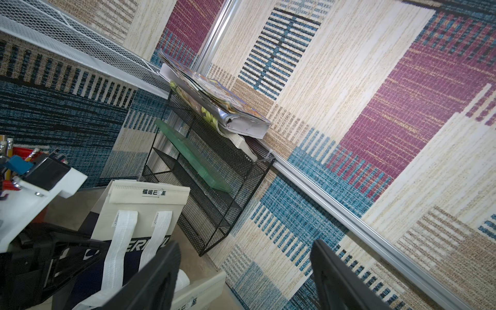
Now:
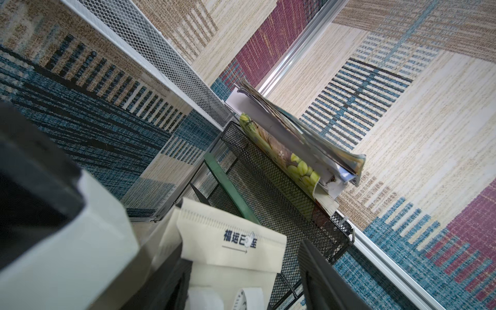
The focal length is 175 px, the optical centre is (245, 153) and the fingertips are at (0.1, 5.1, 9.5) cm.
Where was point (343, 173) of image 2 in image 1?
[221, 113]
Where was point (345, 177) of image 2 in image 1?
[222, 116]
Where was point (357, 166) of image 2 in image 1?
[227, 107]
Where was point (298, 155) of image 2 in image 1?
[205, 107]
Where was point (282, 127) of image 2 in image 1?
[189, 87]
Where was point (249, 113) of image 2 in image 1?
[175, 80]
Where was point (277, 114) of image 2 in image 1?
[182, 78]
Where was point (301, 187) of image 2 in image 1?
[219, 131]
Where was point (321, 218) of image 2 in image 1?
[241, 152]
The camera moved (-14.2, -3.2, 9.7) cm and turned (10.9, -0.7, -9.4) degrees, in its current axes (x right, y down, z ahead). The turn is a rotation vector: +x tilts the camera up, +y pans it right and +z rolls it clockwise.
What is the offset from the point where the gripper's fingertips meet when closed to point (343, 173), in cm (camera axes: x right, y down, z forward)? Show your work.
Match in image 1: (221, 113)
Lens distortion: small
With the camera's turn undone = (221, 113) rotated by (-10.9, 0.7, 9.4) degrees = (228, 144)
Parallax in x = 228 - 343 = -115 px
Pixels from centre = 228 - 245 = -17 px
Depth = (focal length × move right - pixels from centre × move ahead) / parallax = (175 × (-14.2) - (-17) × 9.7) / (-115) = (-2485 - (-164.9)) / (-115) = -2320.1 / (-115) = 20.2 cm
Right of the camera ≈ 11.4 cm
Down from the camera ≈ 2.1 cm
Offset = (right, down, depth) - fingertips = (11.4, 2.1, 20.2) - (0.1, 5.1, 9.5) = (11.3, -3.0, 10.7) cm
Between the fingers? no
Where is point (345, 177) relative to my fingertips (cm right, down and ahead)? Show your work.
Match in image 1: (222, 116)
Lens distortion: small
With the camera's turn undone = (222, 116) rotated by (-10.9, 0.7, 9.4) degrees = (228, 147)
Parallax in x = 228 - 345 = -117 px
Pixels from centre = 228 - 245 = -17 px
Depth = (focal length × move right - pixels from centre × move ahead) / parallax = (175 × (-14.2) - (-17) × 9.7) / (-117) = (-2485 - (-164.9)) / (-117) = -2320.1 / (-117) = 19.8 cm
Right of the camera ≈ 11.3 cm
Down from the camera ≈ 2.5 cm
Offset = (right, down, depth) - fingertips = (11.3, 2.5, 19.8) - (0.1, 5.1, 9.5) = (11.2, -2.6, 10.3) cm
Between the fingers? no
